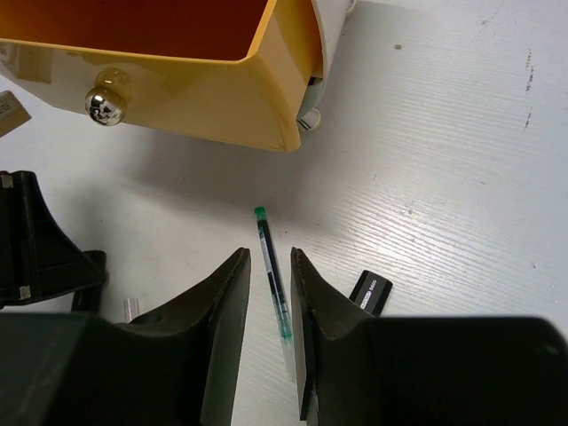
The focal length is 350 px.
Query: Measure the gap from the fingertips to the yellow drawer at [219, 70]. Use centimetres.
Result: About 8.3 cm.
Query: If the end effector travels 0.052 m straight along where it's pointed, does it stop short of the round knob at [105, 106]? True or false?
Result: True.
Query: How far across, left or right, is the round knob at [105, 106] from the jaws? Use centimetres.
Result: 9.7 cm to the left.
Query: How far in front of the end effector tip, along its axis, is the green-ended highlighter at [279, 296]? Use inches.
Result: About 1.8 in.
